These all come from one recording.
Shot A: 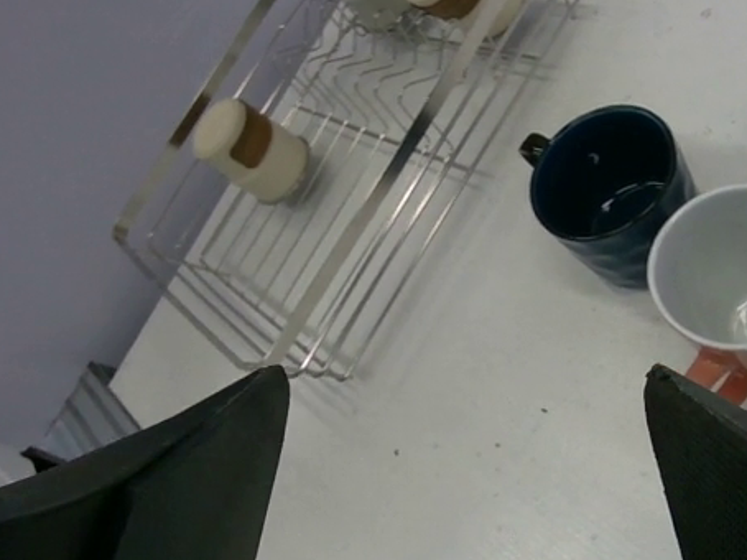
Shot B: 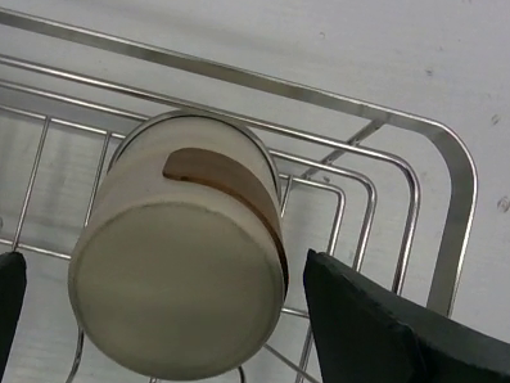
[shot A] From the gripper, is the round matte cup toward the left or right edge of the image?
Right
